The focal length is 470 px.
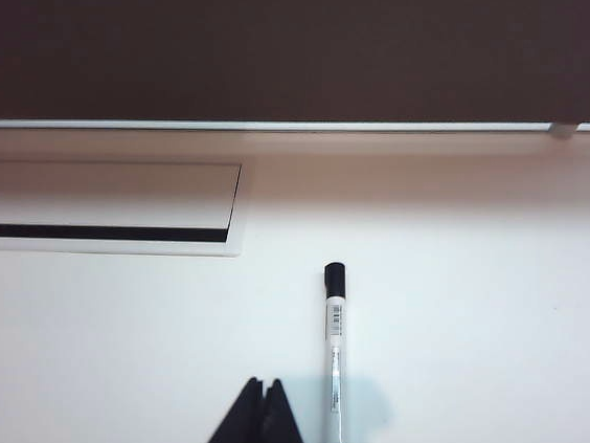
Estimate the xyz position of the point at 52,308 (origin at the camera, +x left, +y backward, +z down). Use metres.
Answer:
(0.193, -0.390, 0.069)

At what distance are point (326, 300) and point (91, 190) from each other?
0.257 metres

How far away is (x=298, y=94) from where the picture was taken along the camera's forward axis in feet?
1.446

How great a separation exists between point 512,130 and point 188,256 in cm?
34.3

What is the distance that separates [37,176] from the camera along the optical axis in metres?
0.481

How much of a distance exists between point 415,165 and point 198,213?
21.2 centimetres

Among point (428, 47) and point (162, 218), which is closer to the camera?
point (428, 47)

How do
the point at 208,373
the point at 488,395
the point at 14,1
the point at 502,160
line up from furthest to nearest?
the point at 502,160, the point at 14,1, the point at 208,373, the point at 488,395

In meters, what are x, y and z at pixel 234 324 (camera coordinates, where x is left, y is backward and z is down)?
(0.046, -0.370, 0.079)

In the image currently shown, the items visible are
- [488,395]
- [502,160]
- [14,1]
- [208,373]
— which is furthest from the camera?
[502,160]

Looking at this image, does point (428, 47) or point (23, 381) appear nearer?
point (23, 381)

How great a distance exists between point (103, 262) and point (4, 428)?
13.8 centimetres

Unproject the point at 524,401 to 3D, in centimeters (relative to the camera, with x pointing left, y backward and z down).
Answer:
(-15.6, -32.1, 12.2)

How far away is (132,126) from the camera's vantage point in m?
0.515

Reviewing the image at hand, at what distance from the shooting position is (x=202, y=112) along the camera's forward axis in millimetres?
471

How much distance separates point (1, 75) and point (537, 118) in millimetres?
501

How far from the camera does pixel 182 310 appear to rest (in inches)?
14.98

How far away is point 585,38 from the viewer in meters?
0.370

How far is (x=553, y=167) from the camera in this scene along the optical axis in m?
0.446

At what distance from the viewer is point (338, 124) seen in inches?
19.45

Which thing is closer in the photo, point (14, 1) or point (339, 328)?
point (339, 328)

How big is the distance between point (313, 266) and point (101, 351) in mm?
173

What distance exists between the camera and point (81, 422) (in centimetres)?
33.5
